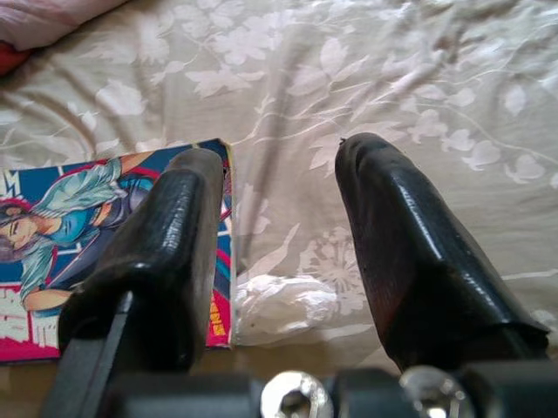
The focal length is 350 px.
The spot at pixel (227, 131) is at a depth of 29.1cm.
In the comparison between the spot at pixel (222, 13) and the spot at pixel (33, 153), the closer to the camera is the spot at pixel (33, 153).
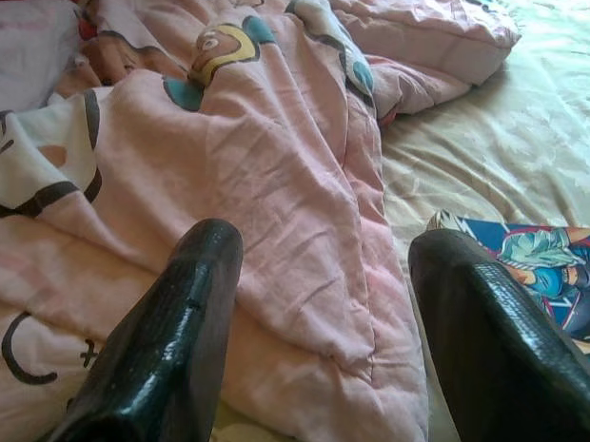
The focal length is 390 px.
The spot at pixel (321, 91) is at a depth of 31.6cm.
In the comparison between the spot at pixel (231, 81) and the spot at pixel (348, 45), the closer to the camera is the spot at pixel (231, 81).
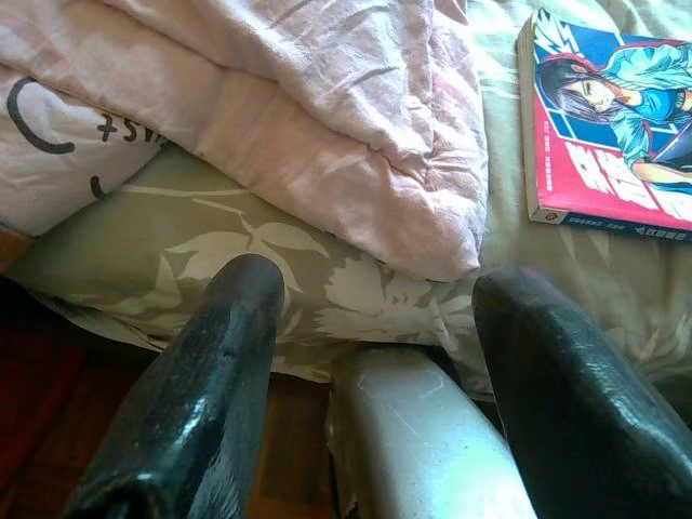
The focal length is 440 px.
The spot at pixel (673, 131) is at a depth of 27.0cm.
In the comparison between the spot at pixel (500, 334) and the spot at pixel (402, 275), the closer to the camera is the spot at pixel (500, 334).
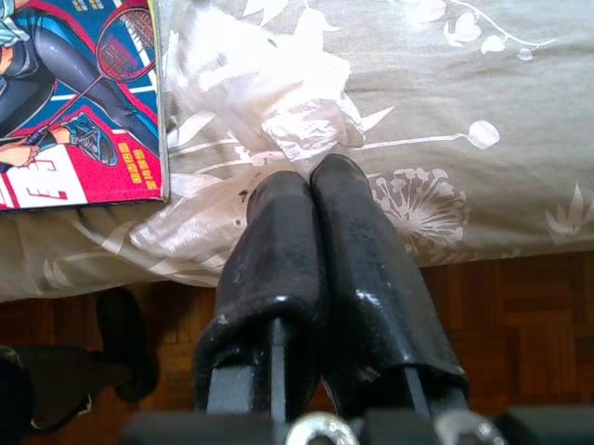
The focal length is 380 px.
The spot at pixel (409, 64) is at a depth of 24.6cm.
